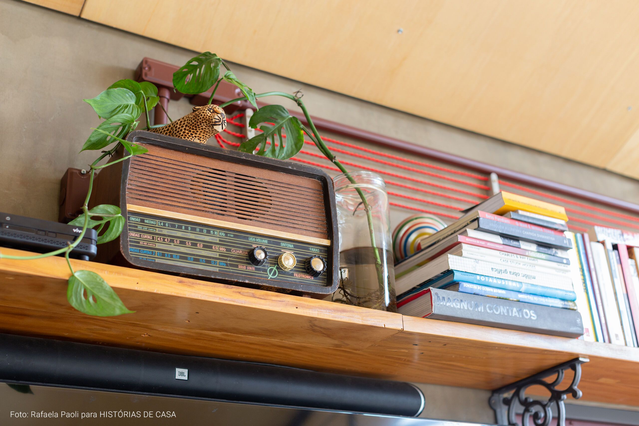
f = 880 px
How much distance separates the camera from the dark wood radio frame? Answer: 1.54 meters
In this image, which is closer: the radio frequency scale at (224, 215) or the surface at (565, 112)? Answer: The radio frequency scale at (224, 215)
please estimate depth for the leopard figurine Answer: 1.70 meters
I'd like to know the distance between the glass jar at (364, 243) and the striped rainbow ceramic object at (413, 234). Answer: 0.26 meters
Which is farther away in this picture, the surface at (501, 140) or the glass jar? Answer: The surface at (501, 140)
Find the distance between the striped rainbow ceramic object and the camera. Answer: 2.09 meters
